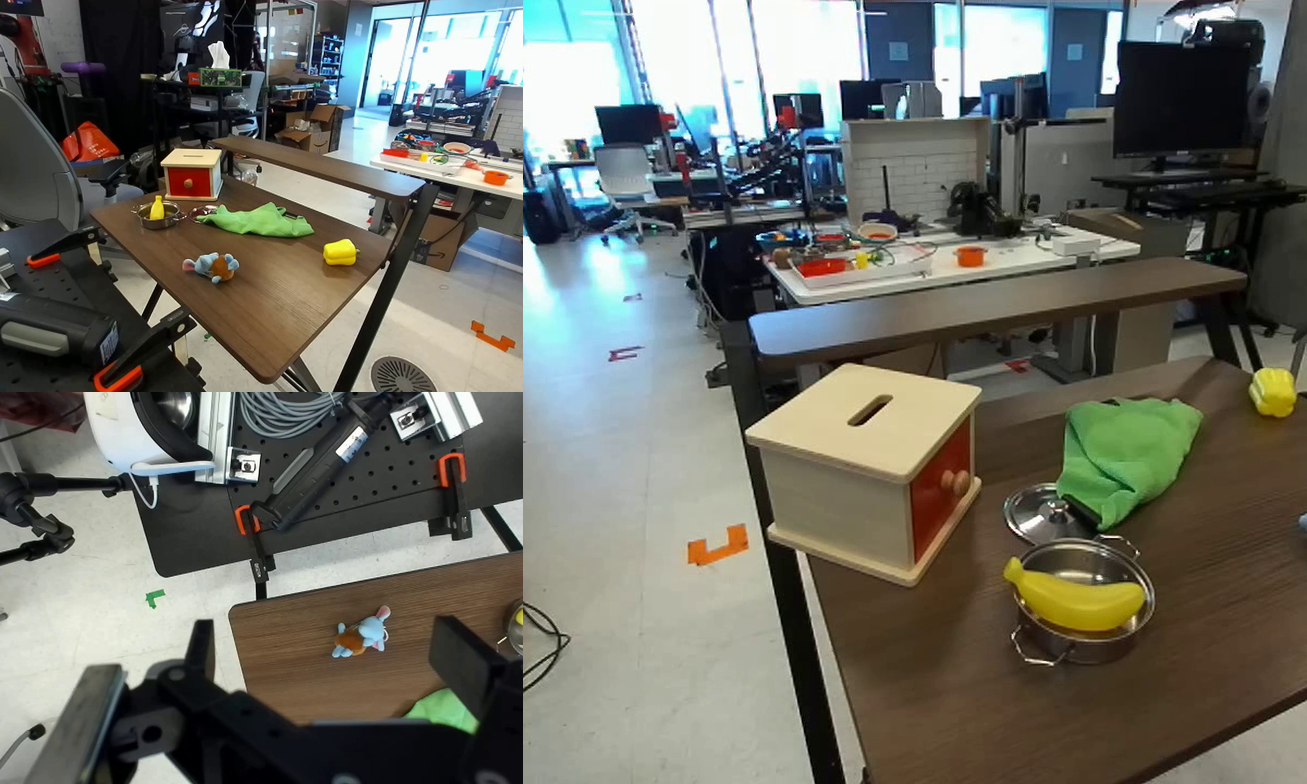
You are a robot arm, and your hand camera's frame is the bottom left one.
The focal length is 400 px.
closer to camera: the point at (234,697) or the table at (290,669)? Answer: The point at (234,697) is the nearer one.
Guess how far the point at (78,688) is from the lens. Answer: 10.4 centimetres from the camera.
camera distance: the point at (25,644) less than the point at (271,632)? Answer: no
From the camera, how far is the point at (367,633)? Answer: Estimated at 61.2 centimetres.
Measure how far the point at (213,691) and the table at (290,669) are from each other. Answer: My estimate is 60.3 centimetres.
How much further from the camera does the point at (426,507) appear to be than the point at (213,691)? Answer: by 46.3 centimetres
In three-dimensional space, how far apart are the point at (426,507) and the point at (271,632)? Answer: About 30.6 centimetres, straight-line.
